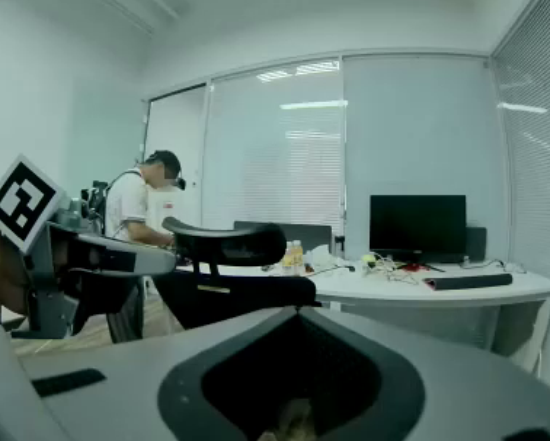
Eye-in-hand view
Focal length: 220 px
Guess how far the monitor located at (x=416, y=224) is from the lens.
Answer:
roughly 1.22 m
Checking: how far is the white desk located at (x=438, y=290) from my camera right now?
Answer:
roughly 0.86 m
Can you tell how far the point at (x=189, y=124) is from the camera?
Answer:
roughly 2.13 m
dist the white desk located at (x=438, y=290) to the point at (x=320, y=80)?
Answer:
roughly 1.72 m
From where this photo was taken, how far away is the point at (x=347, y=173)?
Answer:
roughly 1.55 m
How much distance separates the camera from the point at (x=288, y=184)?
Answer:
roughly 1.73 m
